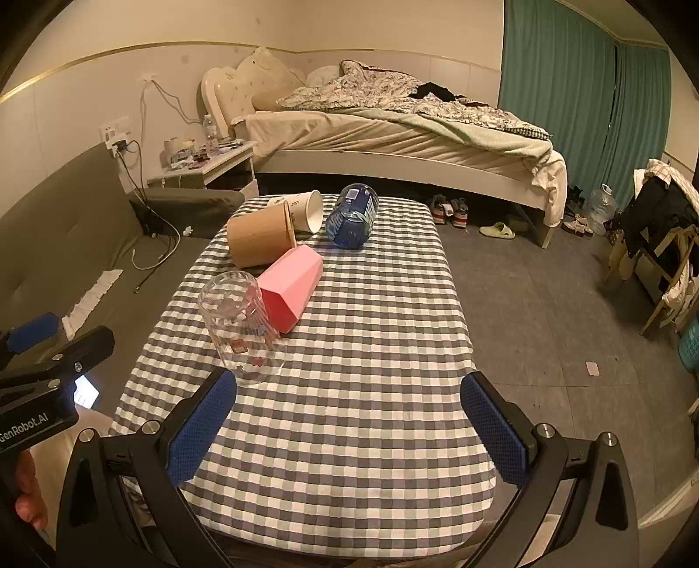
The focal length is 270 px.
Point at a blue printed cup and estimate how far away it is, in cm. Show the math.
Pixel: (353, 216)
Edge pixels: (332, 210), (373, 223)
Apparent size = √((373 − 332)² + (223 − 210)²) = 43 px
True size ≈ 6.3 cm
Distance from the camera = focal length × true size ÷ apparent size = 270 × 6.3 ÷ 43 = 39.6 cm
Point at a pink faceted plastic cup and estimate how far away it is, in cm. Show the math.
Pixel: (291, 286)
Edge pixels: (263, 273), (310, 297)
Apparent size = √((310 − 263)² + (297 − 273)²) = 53 px
True size ≈ 5.8 cm
Distance from the camera = focal length × true size ÷ apparent size = 270 × 5.8 ÷ 53 = 29.5 cm
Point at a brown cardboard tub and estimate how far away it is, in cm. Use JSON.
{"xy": [261, 237], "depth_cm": 33.0}
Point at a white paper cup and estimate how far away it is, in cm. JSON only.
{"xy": [306, 212], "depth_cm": 39.7}
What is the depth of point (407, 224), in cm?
46.8
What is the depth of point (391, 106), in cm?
118.5
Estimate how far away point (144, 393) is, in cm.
22.2
